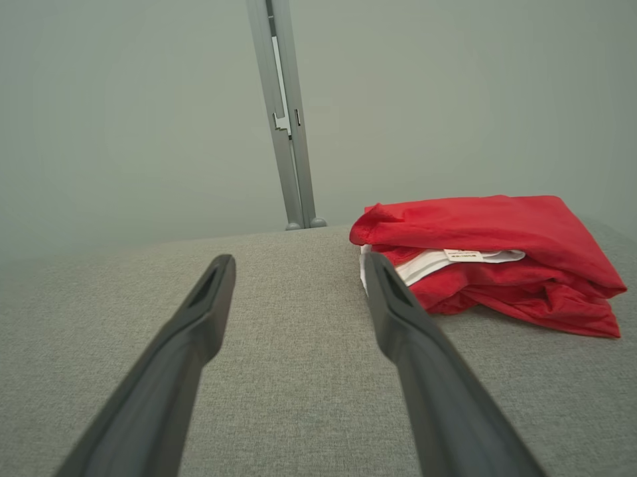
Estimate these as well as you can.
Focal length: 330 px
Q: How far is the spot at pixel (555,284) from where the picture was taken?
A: Looks like 0.258m.
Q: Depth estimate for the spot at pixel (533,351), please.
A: Approximately 0.254m.
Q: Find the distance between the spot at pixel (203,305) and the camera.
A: Its depth is about 0.082m.
